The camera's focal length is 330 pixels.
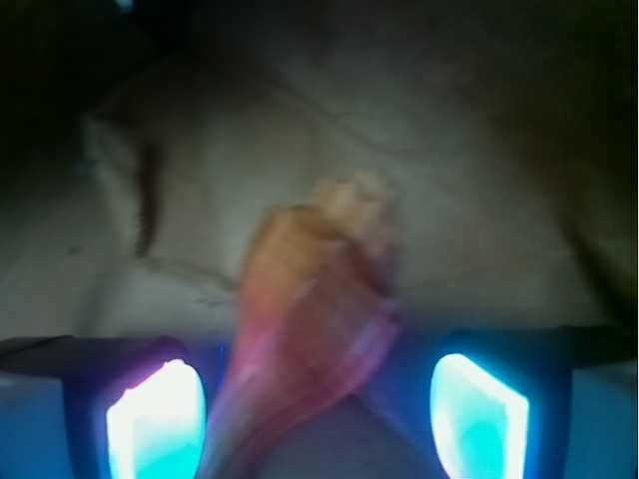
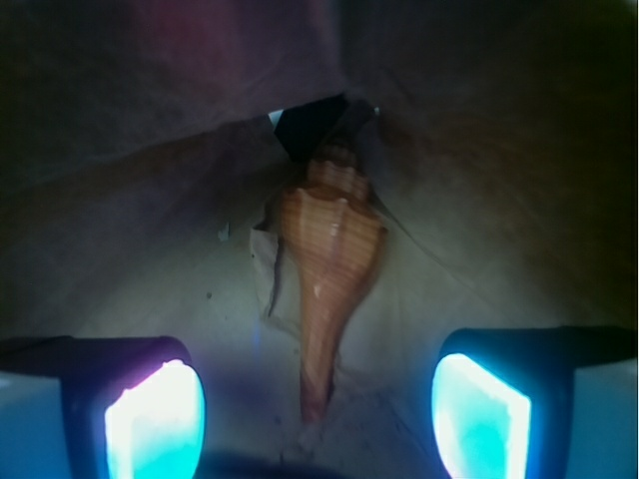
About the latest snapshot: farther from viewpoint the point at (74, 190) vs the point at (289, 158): The point at (289, 158)
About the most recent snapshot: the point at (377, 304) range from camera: 4 inches
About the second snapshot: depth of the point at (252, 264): 5 inches
